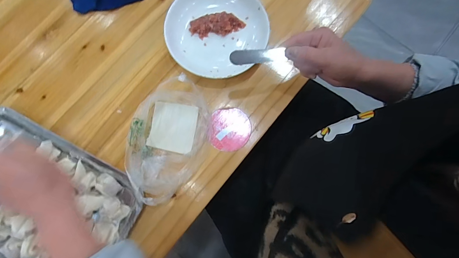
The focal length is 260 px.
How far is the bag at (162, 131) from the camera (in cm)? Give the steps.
Edges: (167, 79), (167, 200)
Physical span ≈ 19.4 cm
Span in the image = 200 - 79 = 121 px
Distance from the camera = focal length · physical span / span in the image = 260 · 19.4 / 121 = 41.7 cm
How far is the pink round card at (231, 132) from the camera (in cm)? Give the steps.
Edges: (231, 107), (231, 151)
Physical span ≈ 7.4 cm
Span in the image = 151 - 107 = 44 px
Distance from the camera = focal length · physical span / span in the image = 260 · 7.4 / 44 = 43.7 cm
